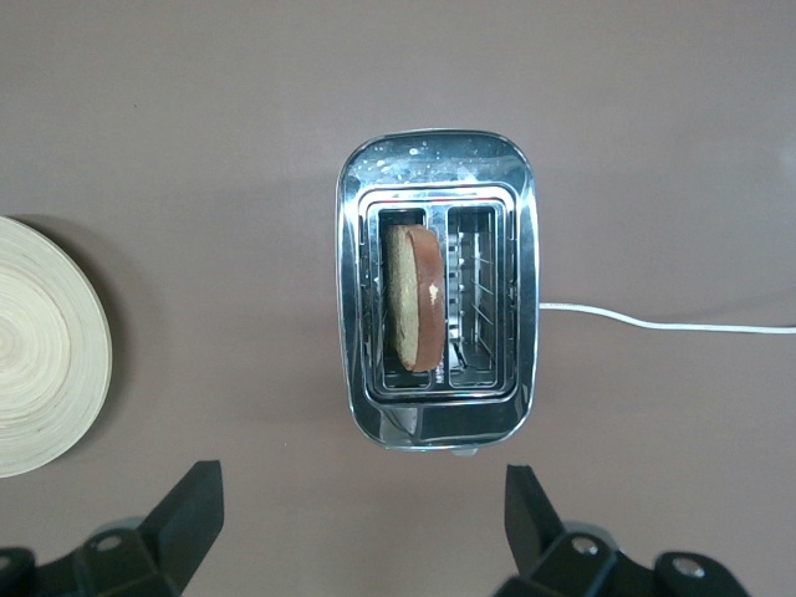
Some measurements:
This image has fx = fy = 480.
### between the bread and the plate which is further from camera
The plate

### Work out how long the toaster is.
247 millimeters

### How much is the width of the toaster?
153 millimeters

